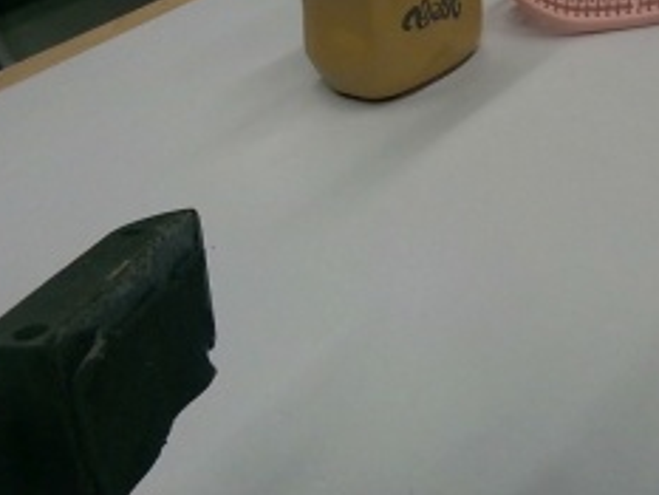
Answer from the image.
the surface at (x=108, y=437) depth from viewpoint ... 76 mm
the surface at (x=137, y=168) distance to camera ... 290 mm
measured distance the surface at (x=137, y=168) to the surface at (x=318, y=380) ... 160 mm
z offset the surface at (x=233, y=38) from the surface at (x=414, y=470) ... 238 mm
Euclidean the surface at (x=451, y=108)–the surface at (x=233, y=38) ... 173 mm
